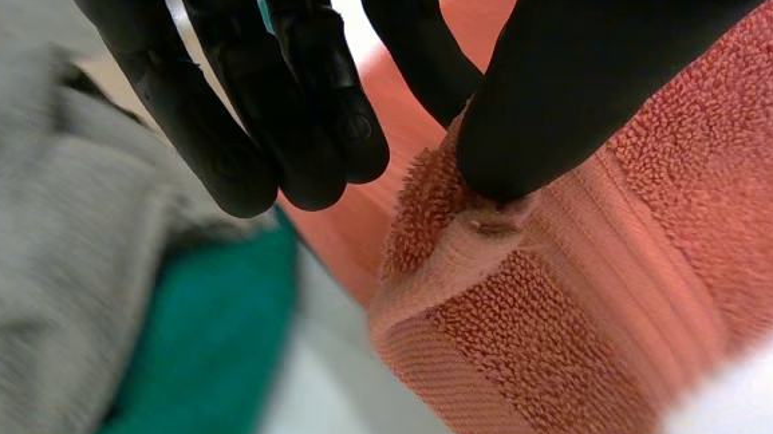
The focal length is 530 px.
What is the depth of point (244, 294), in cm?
24.2
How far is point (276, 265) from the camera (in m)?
0.253
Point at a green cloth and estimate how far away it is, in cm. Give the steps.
Pixel: (182, 425)
Endpoints: (136, 350), (262, 411)
Size in pixels = √((262 − 136)² + (411 − 350)²) = 140 px
Actual size ≈ 6.2 cm
Distance = focal length × actual size ÷ size in pixels = 530 × 6.2 ÷ 140 = 23.5 cm
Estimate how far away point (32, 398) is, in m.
0.230
